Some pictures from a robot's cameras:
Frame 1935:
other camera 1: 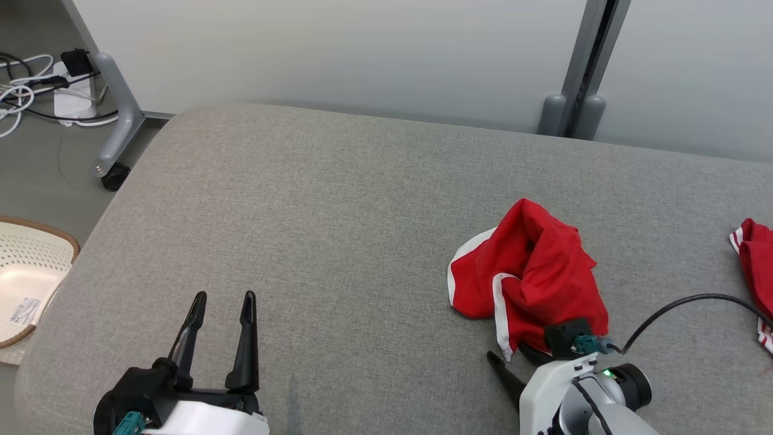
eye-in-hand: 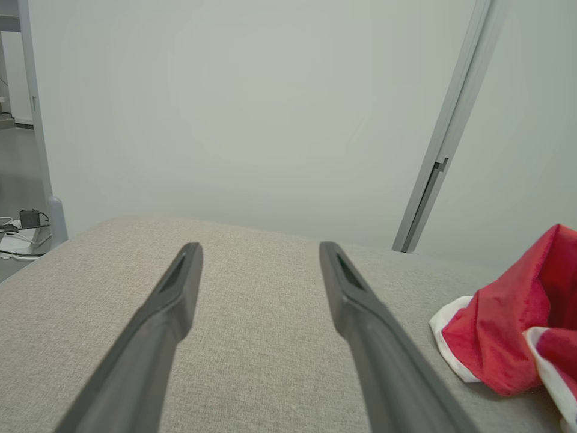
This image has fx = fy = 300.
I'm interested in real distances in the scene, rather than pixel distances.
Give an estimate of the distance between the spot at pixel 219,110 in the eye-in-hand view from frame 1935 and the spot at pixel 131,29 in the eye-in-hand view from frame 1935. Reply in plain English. Just about 25.7 centimetres.
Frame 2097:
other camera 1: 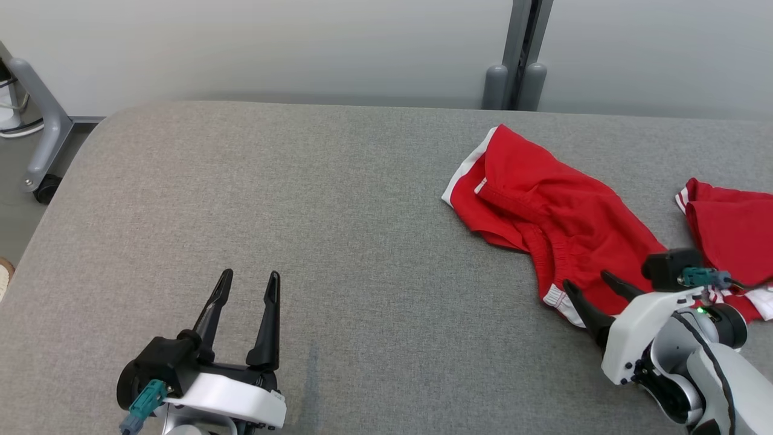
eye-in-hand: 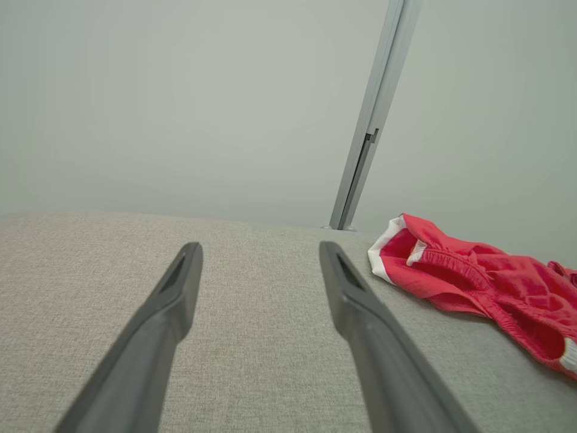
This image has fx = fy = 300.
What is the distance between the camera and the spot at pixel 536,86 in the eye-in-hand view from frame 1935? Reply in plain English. Its depth is about 66.6 centimetres.
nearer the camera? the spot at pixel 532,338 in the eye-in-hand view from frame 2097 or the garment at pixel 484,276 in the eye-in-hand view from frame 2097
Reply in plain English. The nearer one is the spot at pixel 532,338 in the eye-in-hand view from frame 2097.
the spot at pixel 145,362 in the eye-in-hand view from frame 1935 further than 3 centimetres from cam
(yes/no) Yes
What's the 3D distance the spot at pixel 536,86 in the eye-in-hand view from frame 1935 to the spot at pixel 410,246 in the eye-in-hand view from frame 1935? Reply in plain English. Best guess: 46.2 centimetres.
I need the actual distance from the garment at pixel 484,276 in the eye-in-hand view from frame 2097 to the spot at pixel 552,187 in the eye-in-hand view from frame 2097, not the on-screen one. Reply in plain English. About 75.3 centimetres.
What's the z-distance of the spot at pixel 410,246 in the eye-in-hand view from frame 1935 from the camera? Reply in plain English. Depth: 83.6 centimetres.
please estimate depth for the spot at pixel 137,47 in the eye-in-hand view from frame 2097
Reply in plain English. It's roughly 54.2 centimetres from the lens.
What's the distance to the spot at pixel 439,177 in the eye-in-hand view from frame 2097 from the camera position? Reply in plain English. Somewhere near 80.1 centimetres.
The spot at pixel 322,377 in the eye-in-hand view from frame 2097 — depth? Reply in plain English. The depth is 22.6 centimetres.
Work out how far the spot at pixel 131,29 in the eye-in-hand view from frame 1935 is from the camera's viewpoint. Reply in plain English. About 61.4 centimetres from the camera.
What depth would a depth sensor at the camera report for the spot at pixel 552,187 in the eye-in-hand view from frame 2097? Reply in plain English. Estimated at 85.8 centimetres.
